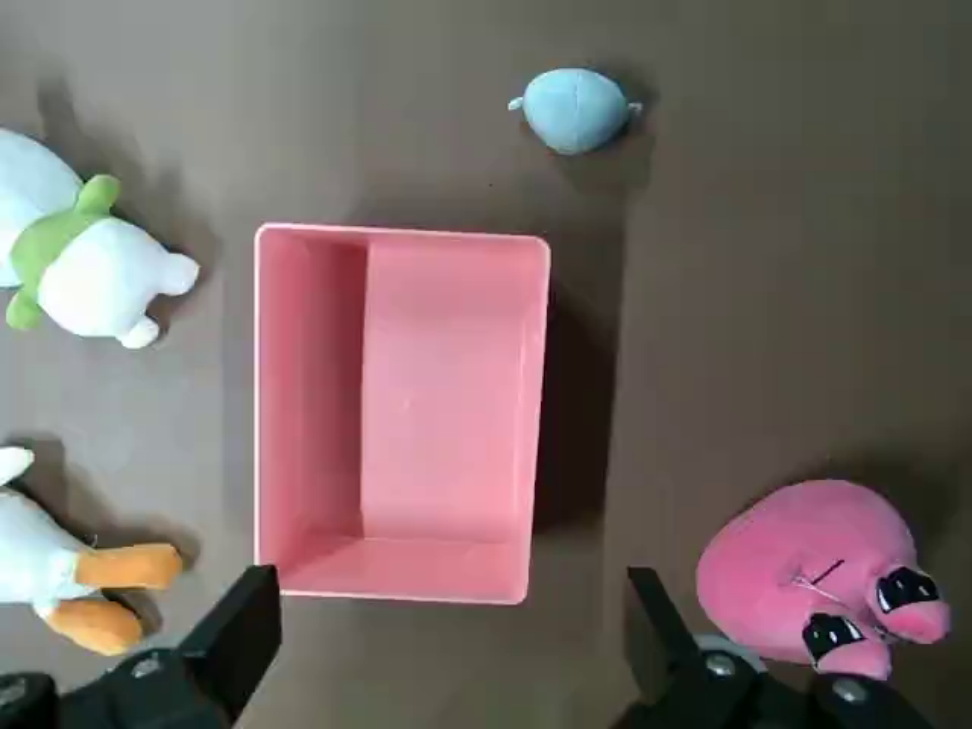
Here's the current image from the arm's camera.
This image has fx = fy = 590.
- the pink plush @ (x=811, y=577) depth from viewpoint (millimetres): 495
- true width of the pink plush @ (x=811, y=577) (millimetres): 186
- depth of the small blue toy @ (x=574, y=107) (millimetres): 497
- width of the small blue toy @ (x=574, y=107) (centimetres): 8
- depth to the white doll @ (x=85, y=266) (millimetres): 490
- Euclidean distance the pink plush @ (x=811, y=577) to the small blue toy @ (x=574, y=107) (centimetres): 45
